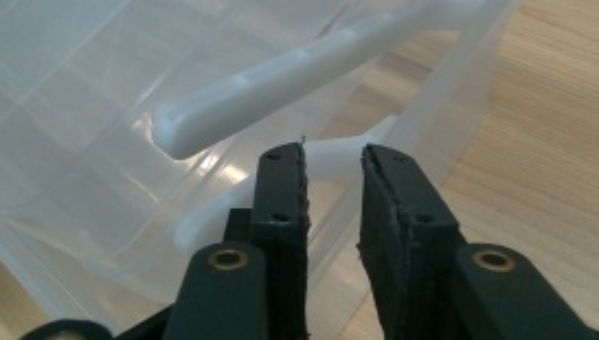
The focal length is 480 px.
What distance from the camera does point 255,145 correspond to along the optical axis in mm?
247

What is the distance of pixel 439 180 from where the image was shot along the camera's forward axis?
216 millimetres

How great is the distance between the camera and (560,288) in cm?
19.0

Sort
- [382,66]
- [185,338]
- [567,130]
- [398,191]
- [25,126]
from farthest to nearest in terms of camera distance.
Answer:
[25,126] → [382,66] → [567,130] → [398,191] → [185,338]

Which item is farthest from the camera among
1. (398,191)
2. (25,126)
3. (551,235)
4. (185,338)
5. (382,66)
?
(25,126)

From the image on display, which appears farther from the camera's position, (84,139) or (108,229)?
(84,139)

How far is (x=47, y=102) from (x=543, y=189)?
0.914 feet

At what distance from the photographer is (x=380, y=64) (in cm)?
25.8

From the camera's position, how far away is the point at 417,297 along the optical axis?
0.08m

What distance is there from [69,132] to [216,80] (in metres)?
0.09

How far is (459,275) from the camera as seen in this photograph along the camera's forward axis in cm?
7.0

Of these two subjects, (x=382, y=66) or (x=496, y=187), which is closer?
(x=496, y=187)

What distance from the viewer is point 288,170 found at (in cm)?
9.6

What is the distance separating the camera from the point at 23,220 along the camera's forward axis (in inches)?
9.83

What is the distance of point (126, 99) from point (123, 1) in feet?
0.27

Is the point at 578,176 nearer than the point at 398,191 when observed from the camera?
No

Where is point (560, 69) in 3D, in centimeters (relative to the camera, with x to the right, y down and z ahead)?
(13.0, -5.1, 23.7)

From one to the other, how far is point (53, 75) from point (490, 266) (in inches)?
11.92

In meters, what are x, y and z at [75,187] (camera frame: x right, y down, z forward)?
(-0.121, 0.009, 0.256)

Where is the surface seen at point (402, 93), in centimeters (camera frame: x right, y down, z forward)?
(5.3, -4.0, 24.7)

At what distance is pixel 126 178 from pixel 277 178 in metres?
0.18

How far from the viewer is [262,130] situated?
25.1 centimetres
